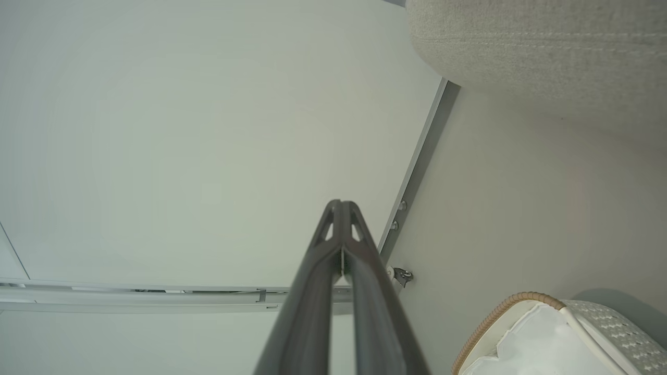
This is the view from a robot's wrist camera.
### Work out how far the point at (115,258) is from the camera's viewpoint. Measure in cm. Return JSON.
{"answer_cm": 79.7}

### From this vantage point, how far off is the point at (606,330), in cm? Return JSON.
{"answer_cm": 28.6}

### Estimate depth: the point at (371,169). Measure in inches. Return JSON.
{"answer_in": 31.2}

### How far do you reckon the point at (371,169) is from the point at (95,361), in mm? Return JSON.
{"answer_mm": 1002}

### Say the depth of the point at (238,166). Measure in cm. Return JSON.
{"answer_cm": 72.2}

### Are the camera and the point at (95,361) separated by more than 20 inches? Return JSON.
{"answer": true}

